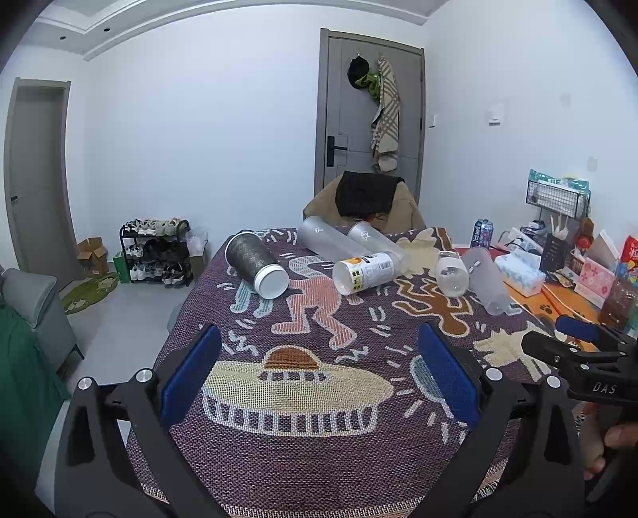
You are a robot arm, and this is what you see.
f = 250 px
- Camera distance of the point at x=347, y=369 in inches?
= 11.2
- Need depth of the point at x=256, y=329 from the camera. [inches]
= 13.7
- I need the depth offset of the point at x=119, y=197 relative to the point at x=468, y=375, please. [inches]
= 61.3
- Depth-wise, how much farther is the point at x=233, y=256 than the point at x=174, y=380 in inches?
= 15.5
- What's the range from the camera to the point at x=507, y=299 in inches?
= 14.1
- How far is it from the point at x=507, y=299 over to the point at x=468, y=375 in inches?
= 16.7
